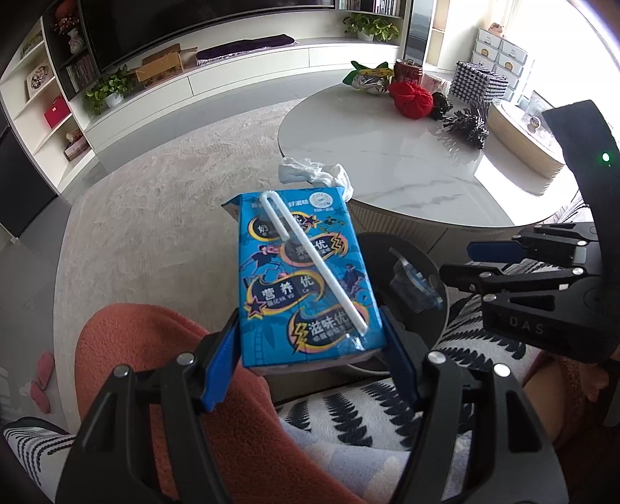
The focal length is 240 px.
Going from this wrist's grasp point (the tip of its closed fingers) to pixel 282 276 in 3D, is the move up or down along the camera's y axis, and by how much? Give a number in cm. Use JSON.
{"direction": "up", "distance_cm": 2.3}

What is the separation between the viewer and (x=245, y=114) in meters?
1.106

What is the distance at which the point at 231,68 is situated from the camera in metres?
1.197

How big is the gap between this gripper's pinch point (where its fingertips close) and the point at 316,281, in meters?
0.030

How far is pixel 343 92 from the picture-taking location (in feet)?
1.368

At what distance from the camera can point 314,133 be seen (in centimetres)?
33.2

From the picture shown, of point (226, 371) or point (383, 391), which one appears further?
point (383, 391)

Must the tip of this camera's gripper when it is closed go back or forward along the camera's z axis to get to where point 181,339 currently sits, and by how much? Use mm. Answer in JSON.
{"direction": "forward", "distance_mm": 21}

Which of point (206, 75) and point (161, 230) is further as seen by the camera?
point (206, 75)

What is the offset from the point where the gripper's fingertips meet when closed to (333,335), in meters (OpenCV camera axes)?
(0.009, 0.000, -0.035)

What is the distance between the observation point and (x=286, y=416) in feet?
0.731

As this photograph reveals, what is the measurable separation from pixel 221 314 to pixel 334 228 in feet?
1.843

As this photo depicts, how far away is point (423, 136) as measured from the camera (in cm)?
33.6

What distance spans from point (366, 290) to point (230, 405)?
0.371 ft

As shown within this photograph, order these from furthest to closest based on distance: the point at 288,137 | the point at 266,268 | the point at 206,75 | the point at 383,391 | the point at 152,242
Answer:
1. the point at 206,75
2. the point at 152,242
3. the point at 288,137
4. the point at 383,391
5. the point at 266,268

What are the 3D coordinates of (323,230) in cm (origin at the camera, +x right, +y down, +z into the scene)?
(0.6, -1.1, 12.9)

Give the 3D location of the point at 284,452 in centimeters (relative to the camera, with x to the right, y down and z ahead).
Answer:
(-1.6, 11.8, 10.2)

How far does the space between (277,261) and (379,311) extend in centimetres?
5.5

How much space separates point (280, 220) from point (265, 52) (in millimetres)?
1756

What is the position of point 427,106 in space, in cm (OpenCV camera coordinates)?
(21.1, -26.5, 33.4)

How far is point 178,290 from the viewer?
0.628 meters

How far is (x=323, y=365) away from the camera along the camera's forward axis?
0.314 ft

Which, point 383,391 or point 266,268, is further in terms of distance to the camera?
point 383,391

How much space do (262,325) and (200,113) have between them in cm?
153.8

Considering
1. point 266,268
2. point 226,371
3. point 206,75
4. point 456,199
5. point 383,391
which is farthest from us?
point 206,75

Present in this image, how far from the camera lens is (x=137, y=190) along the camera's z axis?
85.1cm

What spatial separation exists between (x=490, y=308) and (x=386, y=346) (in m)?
0.057
